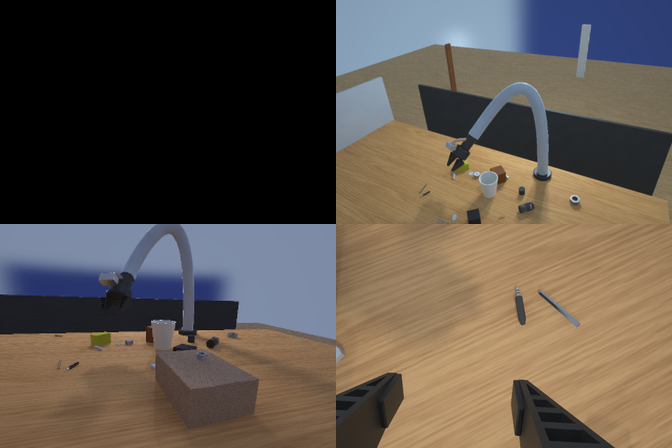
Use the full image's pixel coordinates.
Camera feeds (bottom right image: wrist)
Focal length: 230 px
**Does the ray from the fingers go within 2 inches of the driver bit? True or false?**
False.

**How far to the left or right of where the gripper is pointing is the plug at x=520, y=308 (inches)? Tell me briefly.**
Close to 1.8 inches right.

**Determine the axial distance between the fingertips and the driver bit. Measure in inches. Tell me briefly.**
6.3 inches from the fingertips.

